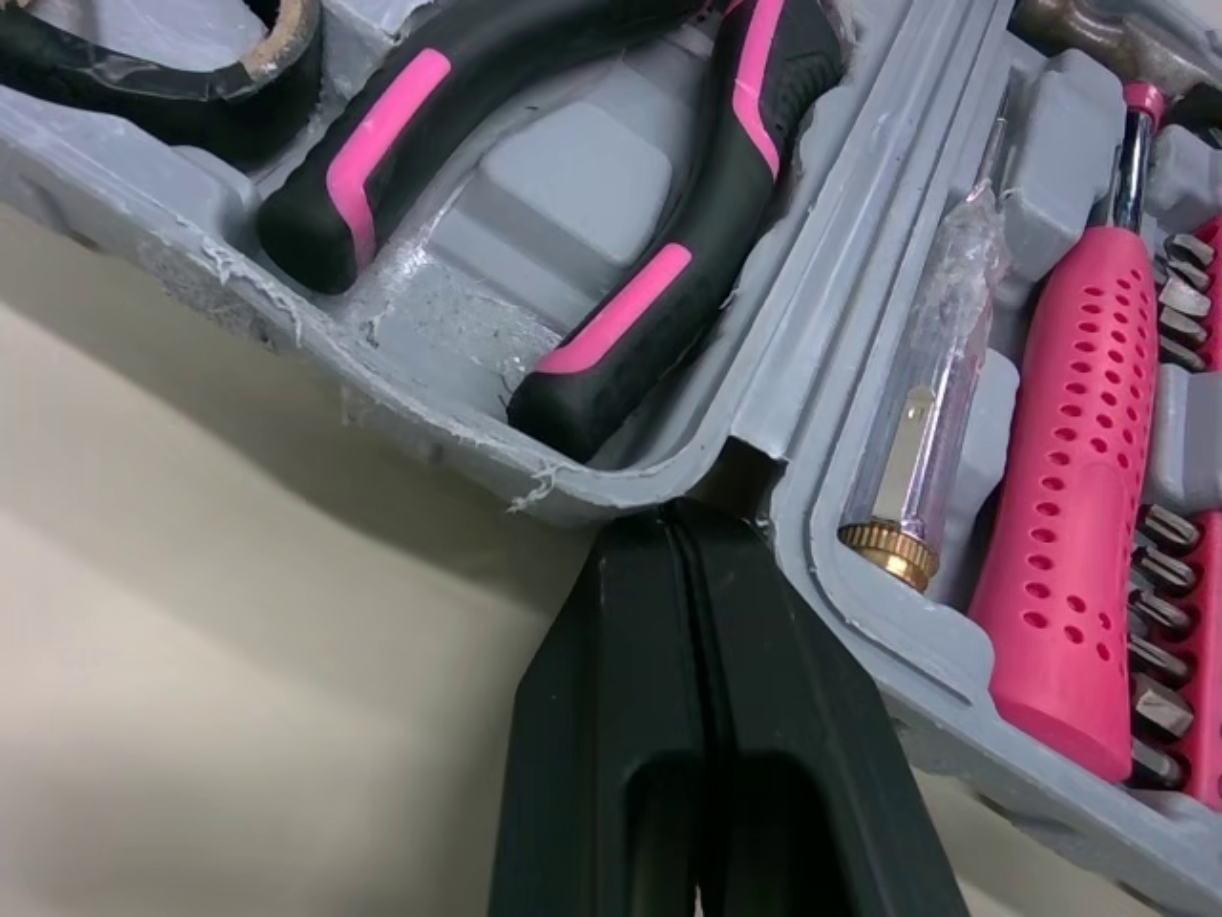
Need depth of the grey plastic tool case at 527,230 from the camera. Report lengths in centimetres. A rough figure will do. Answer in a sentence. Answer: The distance between the lens and the grey plastic tool case at 527,230 is 10 cm.
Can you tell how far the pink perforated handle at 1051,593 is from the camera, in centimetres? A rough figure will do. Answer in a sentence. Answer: The range from the camera to the pink perforated handle at 1051,593 is 10 cm.
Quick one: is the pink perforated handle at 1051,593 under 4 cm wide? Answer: yes
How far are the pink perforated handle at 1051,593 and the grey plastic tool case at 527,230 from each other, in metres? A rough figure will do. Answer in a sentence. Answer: The Euclidean distance from the pink perforated handle at 1051,593 to the grey plastic tool case at 527,230 measures 0.09 m.
